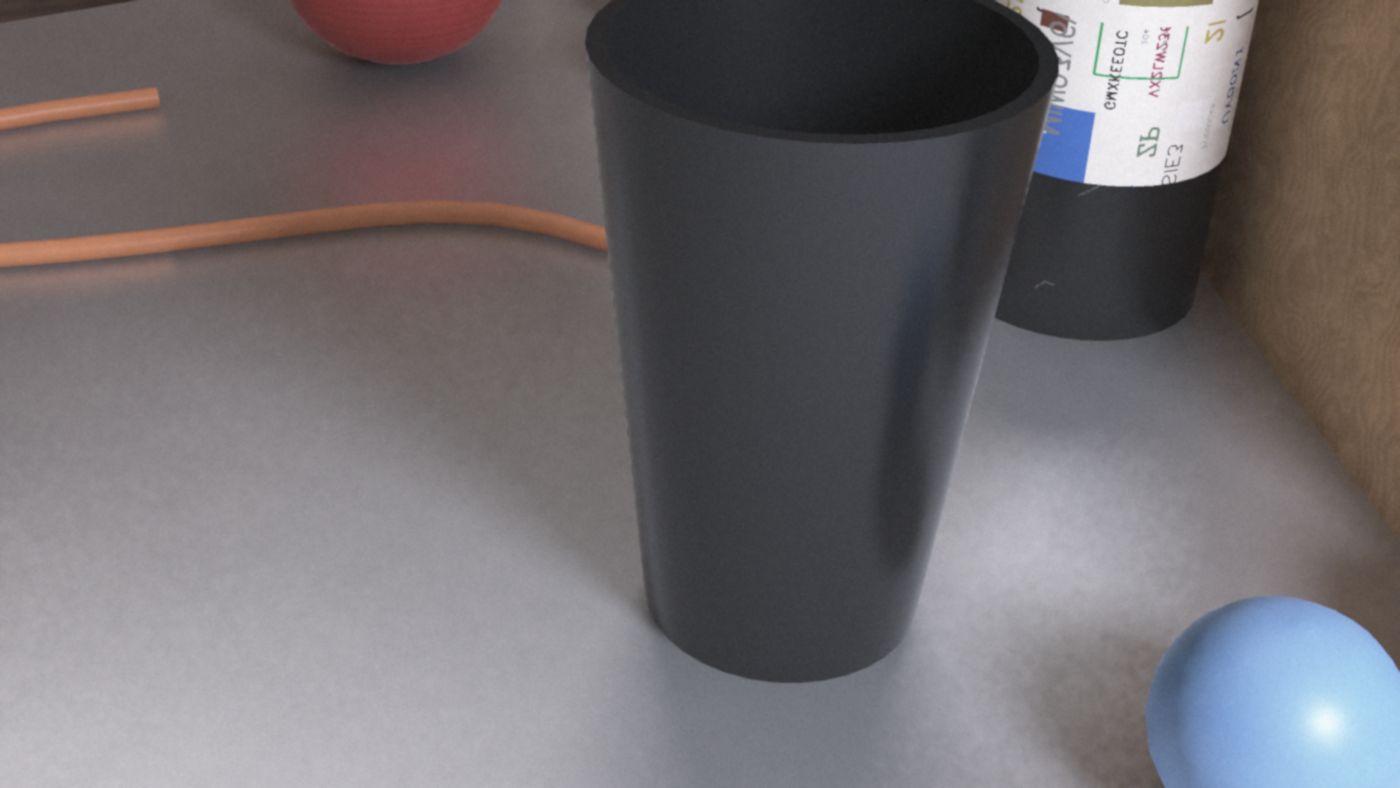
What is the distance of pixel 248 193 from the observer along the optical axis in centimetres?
45.9

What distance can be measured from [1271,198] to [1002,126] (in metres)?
0.17

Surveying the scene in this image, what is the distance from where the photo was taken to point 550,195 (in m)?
0.46

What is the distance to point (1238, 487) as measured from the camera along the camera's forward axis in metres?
0.36

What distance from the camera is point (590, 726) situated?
0.30m

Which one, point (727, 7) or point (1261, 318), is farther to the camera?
point (1261, 318)

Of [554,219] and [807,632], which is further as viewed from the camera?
[554,219]

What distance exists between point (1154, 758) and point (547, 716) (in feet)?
0.33

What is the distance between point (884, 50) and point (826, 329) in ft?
0.22

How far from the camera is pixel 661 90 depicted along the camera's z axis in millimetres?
296

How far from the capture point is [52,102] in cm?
48.9

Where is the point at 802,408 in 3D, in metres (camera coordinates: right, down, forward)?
(0.016, 0.002, 0.270)

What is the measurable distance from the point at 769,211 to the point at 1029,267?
17.0 centimetres

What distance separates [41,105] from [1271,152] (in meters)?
0.33

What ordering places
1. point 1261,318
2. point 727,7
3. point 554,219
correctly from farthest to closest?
1. point 554,219
2. point 1261,318
3. point 727,7

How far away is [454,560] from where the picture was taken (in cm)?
33.5

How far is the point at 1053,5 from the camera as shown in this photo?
0.37 metres

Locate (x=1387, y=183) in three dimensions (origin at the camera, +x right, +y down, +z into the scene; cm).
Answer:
(13.6, -4.2, 34.9)

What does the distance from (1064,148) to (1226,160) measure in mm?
59

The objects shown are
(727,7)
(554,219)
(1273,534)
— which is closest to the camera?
(727,7)

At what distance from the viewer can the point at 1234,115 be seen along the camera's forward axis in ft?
1.37

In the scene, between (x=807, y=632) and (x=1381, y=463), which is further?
(x=1381, y=463)

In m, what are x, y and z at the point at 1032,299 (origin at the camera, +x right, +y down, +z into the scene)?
(0.077, -0.022, 0.409)
